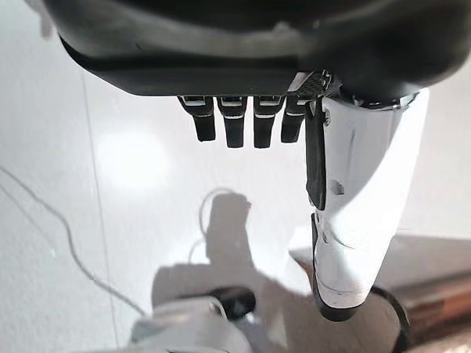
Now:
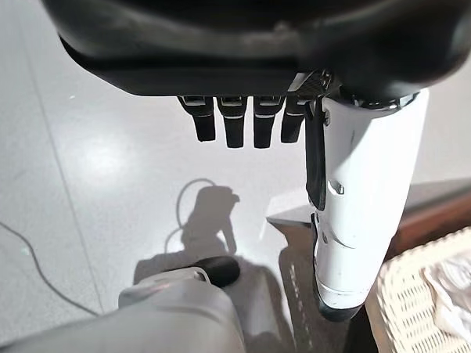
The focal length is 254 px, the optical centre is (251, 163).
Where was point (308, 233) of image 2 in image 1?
hidden
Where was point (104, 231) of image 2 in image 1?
[127, 241]
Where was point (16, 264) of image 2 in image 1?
[42, 262]
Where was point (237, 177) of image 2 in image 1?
[265, 201]
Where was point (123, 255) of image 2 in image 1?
[142, 268]
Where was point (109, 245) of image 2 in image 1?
[130, 256]
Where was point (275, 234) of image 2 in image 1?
[299, 268]
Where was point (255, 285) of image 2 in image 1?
[272, 321]
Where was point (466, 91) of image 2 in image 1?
out of view
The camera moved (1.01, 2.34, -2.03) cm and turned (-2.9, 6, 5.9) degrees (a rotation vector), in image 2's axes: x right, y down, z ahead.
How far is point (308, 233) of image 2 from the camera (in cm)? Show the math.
In image 1: hidden, so can't triangulate
Estimated depth ≈ 58.1 cm
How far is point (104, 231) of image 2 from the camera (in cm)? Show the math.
In image 1: (127, 241)
Lens distortion: small
Corrected for the turn = (127, 241) rotated by (2.9, -6, -5.9) degrees = (103, 245)
Shift in y = 245 − 231 = 14 px
Pixels from centre = 245 − 163 = 82 px
Depth = (focal length × move down − pixels from centre × move ahead) ÷ shift = (254 × 2.34 − 82 × (-2.03)) ÷ 14 = (594.36 − (-166.46)) ÷ 14 = 760.82 ÷ 14 = 54.3 cm
